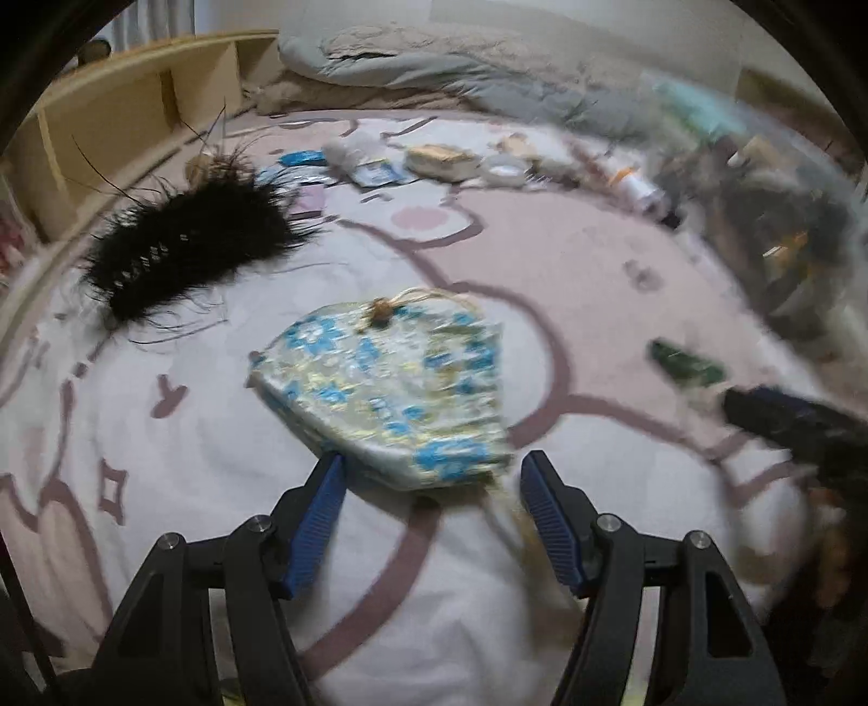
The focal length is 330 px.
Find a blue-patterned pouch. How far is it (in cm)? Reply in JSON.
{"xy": [390, 390], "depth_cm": 12.6}
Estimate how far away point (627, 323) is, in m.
0.176
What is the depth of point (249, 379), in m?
0.136
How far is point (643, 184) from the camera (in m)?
0.280
